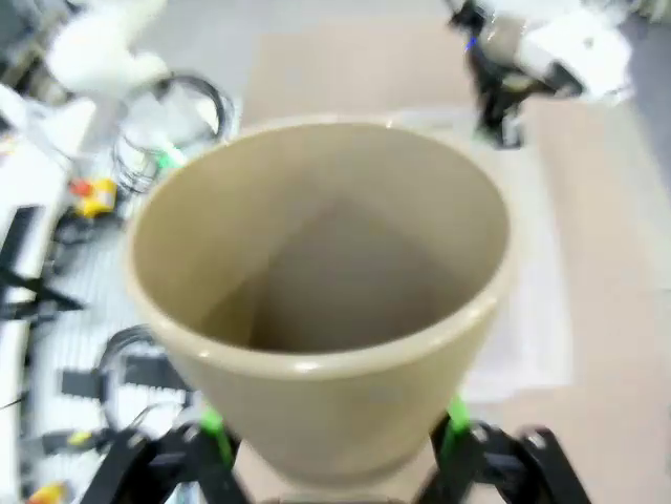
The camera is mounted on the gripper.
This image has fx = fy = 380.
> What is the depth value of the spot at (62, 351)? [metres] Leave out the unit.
0.638
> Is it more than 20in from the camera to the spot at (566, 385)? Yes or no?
no
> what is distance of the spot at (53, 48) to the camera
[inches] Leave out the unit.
16.0
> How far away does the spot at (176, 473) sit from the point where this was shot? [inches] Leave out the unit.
3.4
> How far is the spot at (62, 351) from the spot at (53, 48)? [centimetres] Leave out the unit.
58.7
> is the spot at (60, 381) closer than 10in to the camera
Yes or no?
no
